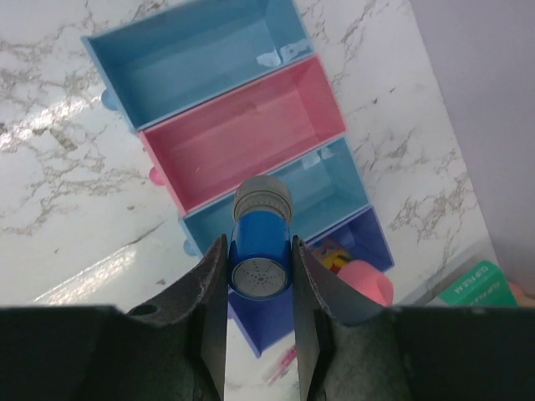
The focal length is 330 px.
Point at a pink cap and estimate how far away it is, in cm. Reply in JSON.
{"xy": [357, 273], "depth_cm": 27.0}
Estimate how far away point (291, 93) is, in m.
0.35
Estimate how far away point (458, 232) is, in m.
0.44
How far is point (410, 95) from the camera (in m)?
0.39
